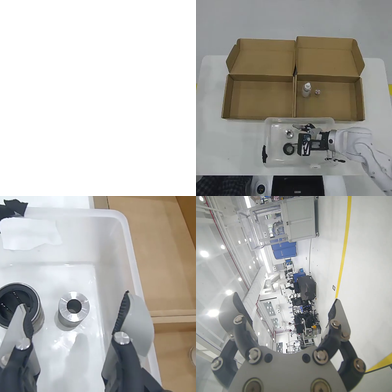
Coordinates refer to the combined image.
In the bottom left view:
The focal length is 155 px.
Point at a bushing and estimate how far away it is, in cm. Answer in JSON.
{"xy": [69, 323], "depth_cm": 19.7}
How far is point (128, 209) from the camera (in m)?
0.31
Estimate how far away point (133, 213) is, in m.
0.31
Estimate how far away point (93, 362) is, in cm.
22.4
